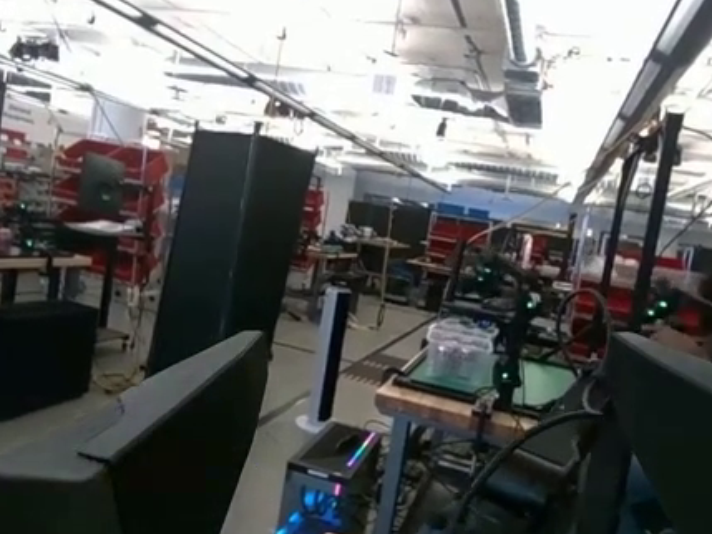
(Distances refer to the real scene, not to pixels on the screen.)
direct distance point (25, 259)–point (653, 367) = 376.2 cm
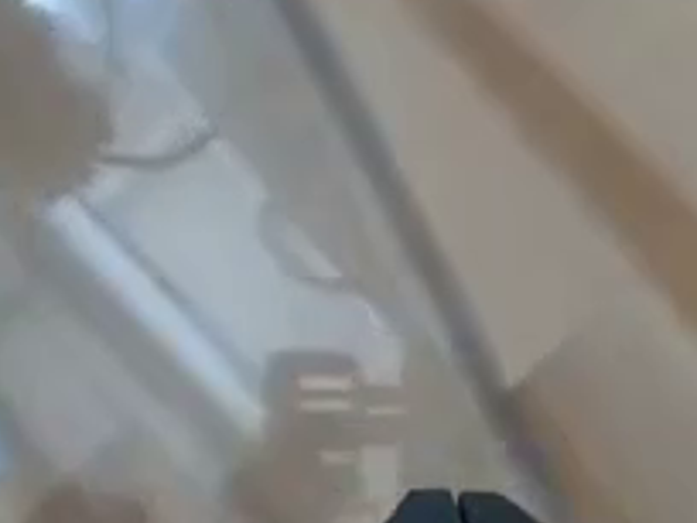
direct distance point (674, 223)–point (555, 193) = 2.3 cm
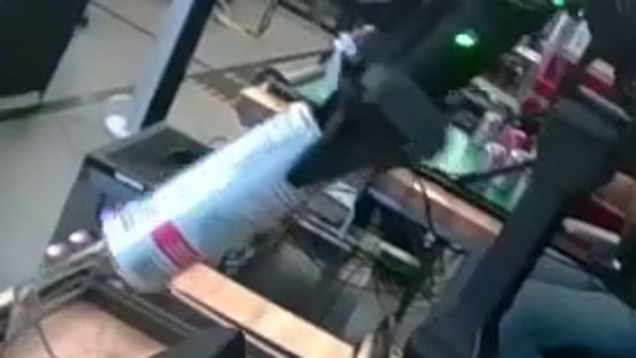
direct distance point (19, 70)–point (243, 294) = 253.6 cm
